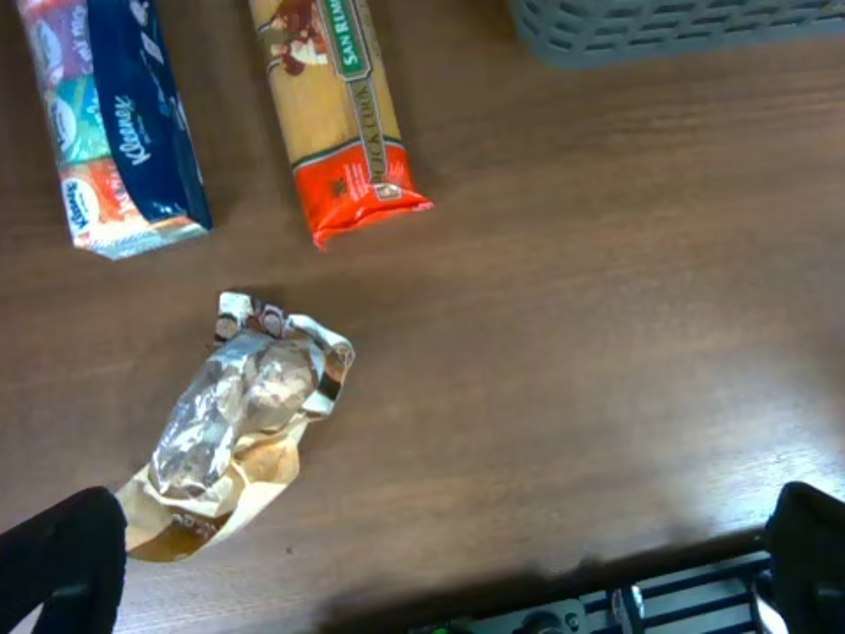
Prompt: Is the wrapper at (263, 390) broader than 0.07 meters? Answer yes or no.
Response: Yes

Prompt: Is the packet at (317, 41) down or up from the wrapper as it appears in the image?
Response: up

